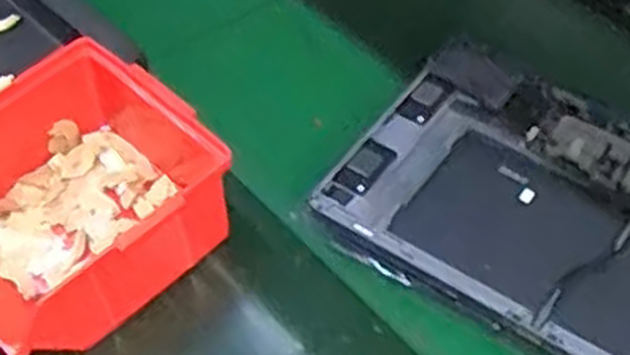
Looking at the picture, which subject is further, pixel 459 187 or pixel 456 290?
pixel 459 187

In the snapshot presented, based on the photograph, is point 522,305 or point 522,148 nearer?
point 522,305

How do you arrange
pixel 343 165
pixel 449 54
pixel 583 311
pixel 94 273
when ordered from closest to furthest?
pixel 94 273 < pixel 583 311 < pixel 343 165 < pixel 449 54

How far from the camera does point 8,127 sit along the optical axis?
0.452 meters

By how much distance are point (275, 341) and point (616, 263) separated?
6.80 inches

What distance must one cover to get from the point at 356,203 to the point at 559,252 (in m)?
0.104

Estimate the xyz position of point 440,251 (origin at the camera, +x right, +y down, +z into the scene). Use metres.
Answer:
(0.062, 0.037, 0.446)

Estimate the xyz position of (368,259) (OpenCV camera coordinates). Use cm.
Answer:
(2.7, 4.1, 44.3)

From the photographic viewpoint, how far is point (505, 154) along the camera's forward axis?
0.492 meters

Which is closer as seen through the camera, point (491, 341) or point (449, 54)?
point (491, 341)

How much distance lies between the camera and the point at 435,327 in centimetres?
42.4

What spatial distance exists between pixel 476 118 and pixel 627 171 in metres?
0.085

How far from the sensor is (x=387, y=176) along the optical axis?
0.476 metres

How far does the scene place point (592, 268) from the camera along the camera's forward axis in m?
0.443

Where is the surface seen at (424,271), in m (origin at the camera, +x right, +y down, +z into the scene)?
(0.053, 0.046, 0.438)

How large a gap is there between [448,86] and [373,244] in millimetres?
122

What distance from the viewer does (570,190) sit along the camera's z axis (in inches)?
18.80

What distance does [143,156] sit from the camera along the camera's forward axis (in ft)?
1.608

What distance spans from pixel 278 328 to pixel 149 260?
7.2 centimetres

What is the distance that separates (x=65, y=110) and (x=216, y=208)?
10.8 cm

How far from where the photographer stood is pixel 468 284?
433mm

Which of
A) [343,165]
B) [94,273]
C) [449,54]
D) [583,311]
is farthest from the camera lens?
[449,54]

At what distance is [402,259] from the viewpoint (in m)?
0.442
